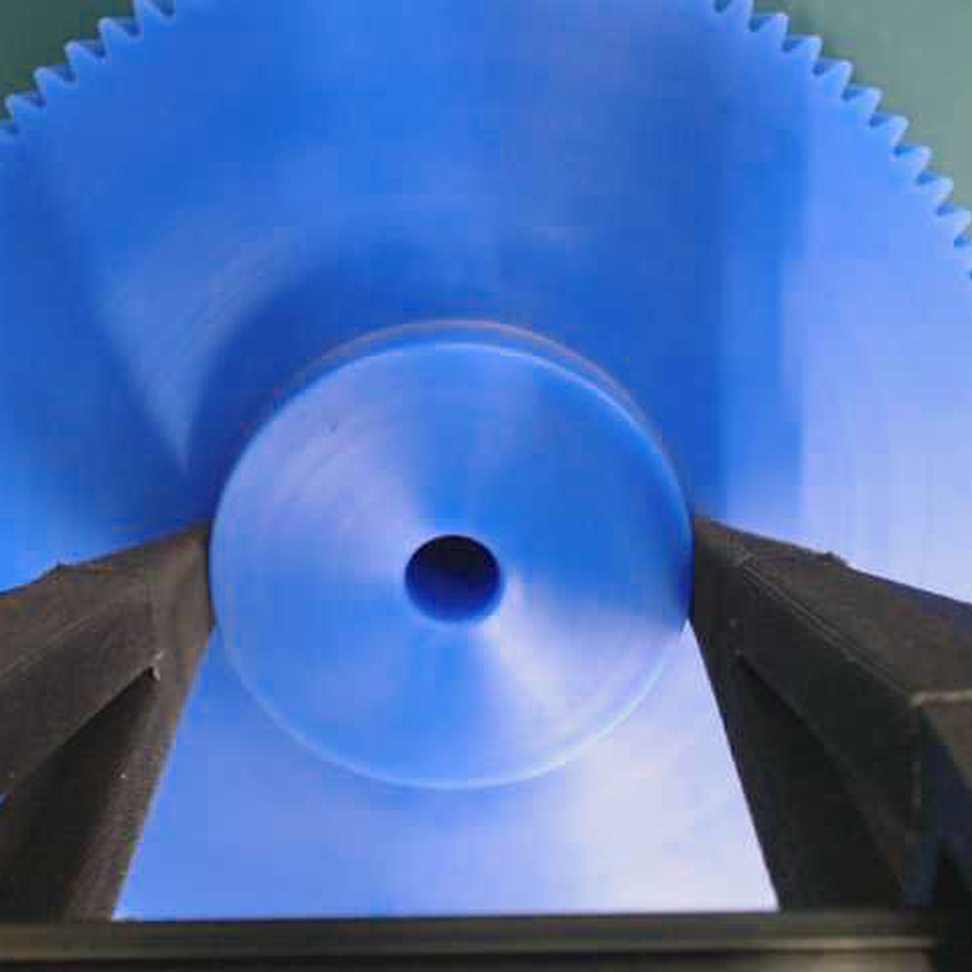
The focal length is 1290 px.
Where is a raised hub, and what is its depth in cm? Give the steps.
Location: (450, 671)
Opposite edges: (451, 325), (451, 788)
Span in pixels = 788 − 325 = 463 px
Physical span ≈ 6.2 cm
Distance = focal length × physical span / span in pixels = 1290 × 6.2 / 463 = 17.3 cm
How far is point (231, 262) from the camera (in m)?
0.16
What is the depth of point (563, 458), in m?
0.16
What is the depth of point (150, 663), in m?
0.15
